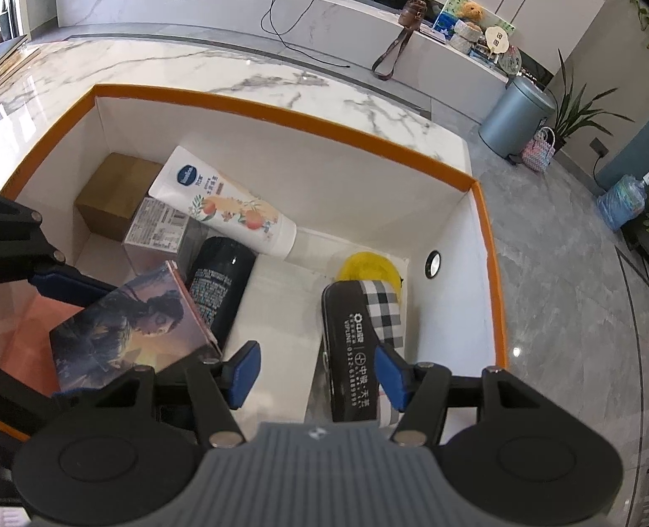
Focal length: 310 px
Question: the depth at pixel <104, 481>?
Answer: The camera sees pixel <104, 481> at a depth of 1.3 in.

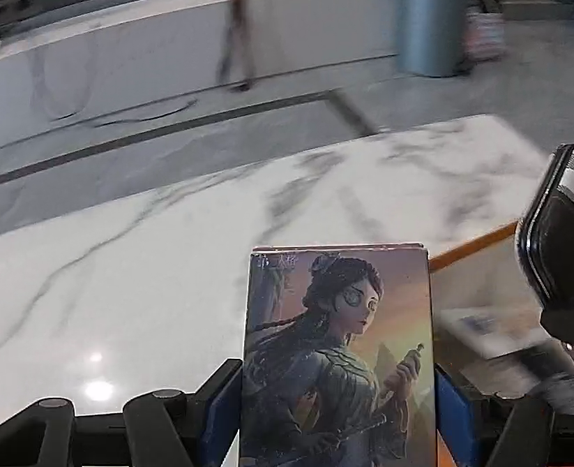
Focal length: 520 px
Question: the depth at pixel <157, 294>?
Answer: The camera sees pixel <157, 294> at a depth of 18.3 in.

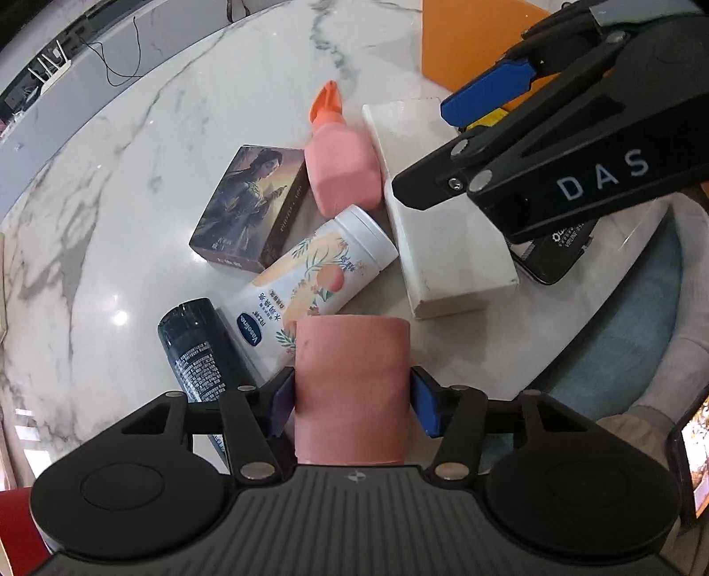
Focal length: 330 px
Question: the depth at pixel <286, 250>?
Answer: The camera sees pixel <286, 250> at a depth of 8.2 in.

